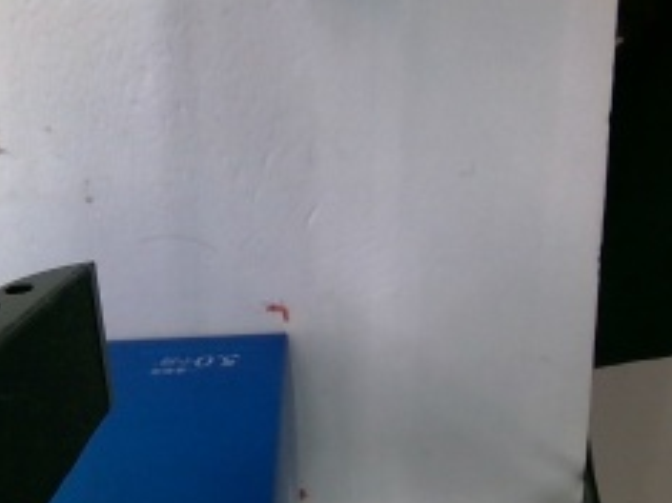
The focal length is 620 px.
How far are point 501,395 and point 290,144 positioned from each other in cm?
15.4

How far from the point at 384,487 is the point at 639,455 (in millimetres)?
937

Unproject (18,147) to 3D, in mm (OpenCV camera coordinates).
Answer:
(-130, -43, 256)

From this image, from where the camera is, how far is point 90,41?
248 mm

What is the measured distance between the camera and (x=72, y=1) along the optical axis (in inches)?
9.60

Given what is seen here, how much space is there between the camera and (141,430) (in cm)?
20.1

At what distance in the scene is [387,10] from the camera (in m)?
0.250

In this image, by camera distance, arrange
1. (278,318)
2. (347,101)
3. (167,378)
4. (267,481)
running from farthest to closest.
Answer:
(278,318)
(347,101)
(167,378)
(267,481)

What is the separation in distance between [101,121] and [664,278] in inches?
12.31

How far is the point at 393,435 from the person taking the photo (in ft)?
0.969

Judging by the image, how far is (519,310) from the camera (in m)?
0.283

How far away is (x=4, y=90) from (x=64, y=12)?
3.9 cm

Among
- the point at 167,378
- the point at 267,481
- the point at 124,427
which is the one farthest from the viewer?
the point at 167,378

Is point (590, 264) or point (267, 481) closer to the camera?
point (267, 481)

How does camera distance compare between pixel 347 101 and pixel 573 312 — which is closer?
pixel 347 101

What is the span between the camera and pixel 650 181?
1.139ft

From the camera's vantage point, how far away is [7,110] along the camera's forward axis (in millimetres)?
253

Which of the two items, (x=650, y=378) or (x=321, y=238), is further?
(x=650, y=378)

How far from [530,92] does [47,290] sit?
22.4 cm

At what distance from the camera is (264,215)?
0.878ft

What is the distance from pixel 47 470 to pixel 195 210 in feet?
0.631

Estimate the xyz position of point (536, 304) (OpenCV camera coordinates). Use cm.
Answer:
(9.2, 2.4, 28.3)

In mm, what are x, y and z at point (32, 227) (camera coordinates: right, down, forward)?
(-128, -10, 265)
